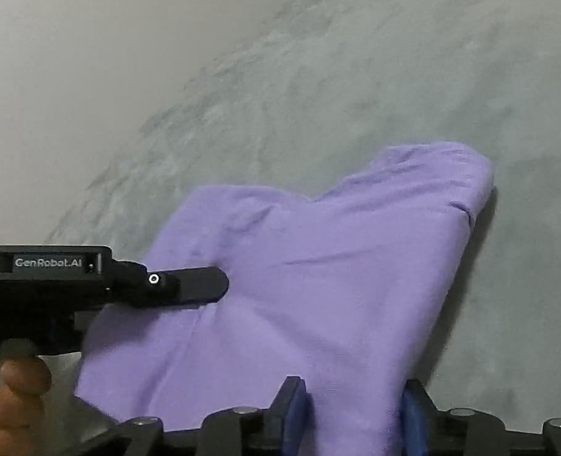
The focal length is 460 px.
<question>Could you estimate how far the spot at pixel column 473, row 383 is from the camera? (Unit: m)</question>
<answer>0.143</answer>
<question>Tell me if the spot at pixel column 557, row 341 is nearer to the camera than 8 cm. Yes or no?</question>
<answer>no</answer>
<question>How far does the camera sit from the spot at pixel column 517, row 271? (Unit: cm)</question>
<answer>16.4</answer>
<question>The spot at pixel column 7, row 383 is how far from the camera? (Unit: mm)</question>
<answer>217</answer>
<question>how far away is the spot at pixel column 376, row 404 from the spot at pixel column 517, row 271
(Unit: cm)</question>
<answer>8.3</answer>
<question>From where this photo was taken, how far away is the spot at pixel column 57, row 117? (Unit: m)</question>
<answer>1.231</answer>
